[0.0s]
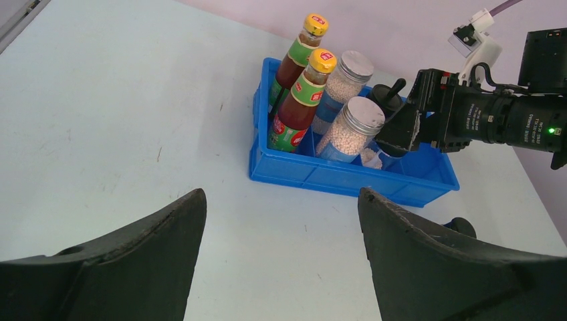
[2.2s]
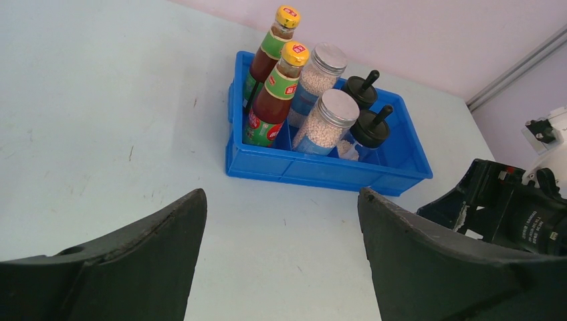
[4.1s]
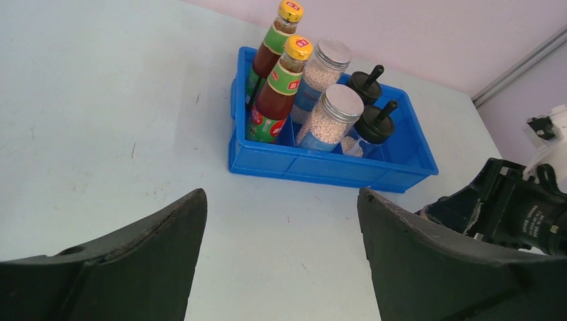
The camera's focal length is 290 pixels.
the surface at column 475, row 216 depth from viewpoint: 32.8 cm.
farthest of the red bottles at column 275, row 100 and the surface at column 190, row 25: The surface at column 190, row 25.
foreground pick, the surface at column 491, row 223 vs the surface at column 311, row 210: The surface at column 491, row 223.
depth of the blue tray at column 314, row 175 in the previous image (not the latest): 45.5 cm.
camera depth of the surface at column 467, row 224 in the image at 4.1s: 33.3 cm.
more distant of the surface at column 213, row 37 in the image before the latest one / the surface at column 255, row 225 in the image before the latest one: The surface at column 213, row 37 in the image before the latest one.
